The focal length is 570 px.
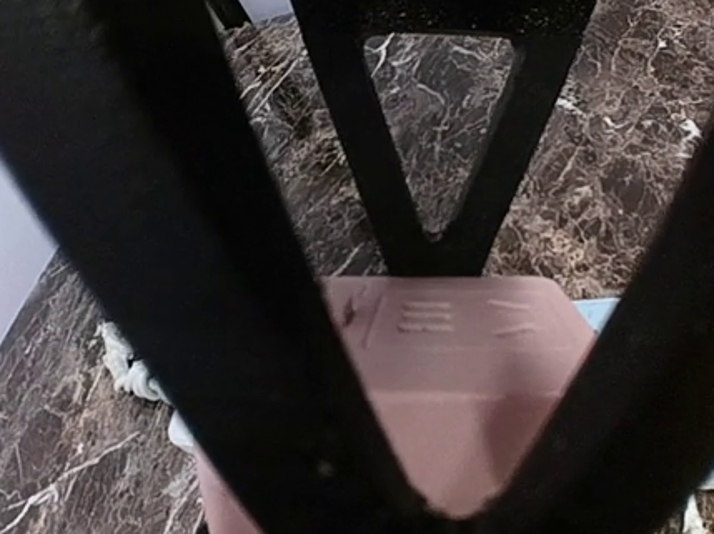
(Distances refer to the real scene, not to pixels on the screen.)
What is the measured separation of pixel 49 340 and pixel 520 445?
0.513 m

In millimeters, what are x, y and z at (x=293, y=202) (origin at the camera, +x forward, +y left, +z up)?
(426, 48, 48)

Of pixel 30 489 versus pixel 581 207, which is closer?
pixel 581 207

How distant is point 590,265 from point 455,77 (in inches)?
8.53

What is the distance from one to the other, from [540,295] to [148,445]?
0.319 meters

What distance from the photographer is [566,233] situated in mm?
301

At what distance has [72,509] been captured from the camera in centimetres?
34.2

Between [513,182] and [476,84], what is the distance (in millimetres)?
325

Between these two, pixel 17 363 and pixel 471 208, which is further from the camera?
pixel 17 363

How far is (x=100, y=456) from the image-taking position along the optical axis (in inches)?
14.16

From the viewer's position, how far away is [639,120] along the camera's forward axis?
0.322 meters

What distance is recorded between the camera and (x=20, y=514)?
0.362 metres

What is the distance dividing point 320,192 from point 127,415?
214 millimetres

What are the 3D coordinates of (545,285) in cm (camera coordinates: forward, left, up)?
(10.9, -3.7, -0.4)

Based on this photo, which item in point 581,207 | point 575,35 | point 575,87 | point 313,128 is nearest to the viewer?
point 575,35

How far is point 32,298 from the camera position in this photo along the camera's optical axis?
53.9 cm

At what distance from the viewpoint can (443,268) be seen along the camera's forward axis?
0.412ft

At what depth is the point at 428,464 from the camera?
0.217 ft

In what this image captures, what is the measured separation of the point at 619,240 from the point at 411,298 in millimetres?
222

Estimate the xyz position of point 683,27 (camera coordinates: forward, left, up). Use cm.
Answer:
(35.3, -24.3, 17.9)

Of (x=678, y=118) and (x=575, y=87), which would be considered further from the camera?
(x=575, y=87)

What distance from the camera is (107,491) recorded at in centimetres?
33.9

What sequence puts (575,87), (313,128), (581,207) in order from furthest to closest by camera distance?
(313,128)
(575,87)
(581,207)
